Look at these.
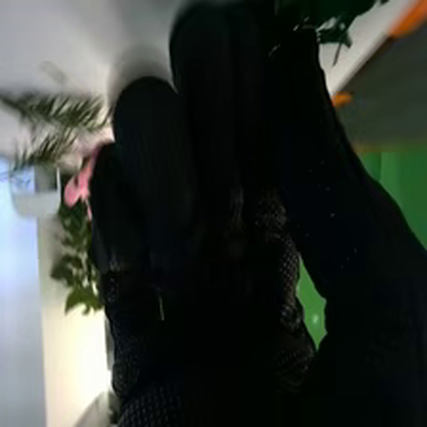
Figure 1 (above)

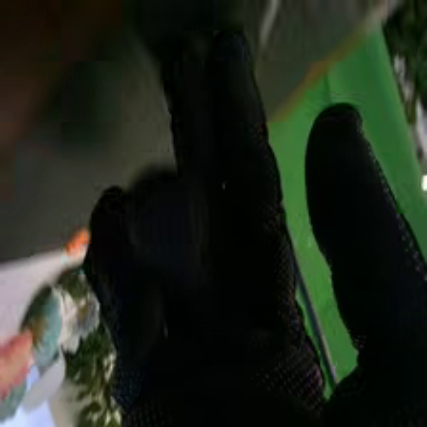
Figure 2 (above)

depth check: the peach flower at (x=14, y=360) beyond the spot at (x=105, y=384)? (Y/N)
N

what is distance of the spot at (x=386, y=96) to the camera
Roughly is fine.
Close to 1.2 m.

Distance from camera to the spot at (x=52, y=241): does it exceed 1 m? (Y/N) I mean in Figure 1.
Y

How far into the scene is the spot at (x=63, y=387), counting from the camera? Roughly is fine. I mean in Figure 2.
Somewhere near 2.5 m.

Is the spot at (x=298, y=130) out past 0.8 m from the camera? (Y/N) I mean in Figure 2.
Y

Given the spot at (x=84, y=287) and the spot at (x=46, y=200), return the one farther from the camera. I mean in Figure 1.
Probably the spot at (x=84, y=287).

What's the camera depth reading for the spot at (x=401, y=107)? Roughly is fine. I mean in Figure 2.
1.2 m or so.

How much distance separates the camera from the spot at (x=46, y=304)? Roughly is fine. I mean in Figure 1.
Its depth is about 2.5 m.

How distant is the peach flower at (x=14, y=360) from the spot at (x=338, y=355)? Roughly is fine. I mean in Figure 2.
About 1.4 m.

